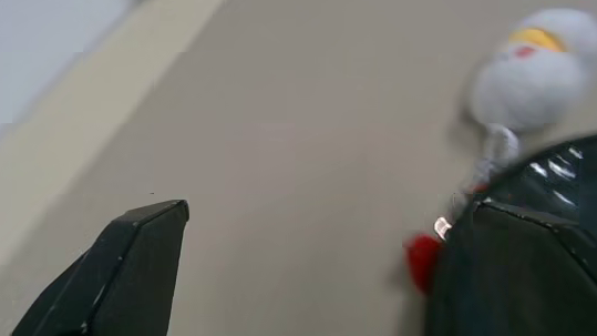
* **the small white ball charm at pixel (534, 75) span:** 7.8 centimetres.
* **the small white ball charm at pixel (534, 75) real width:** 4.8 centimetres.
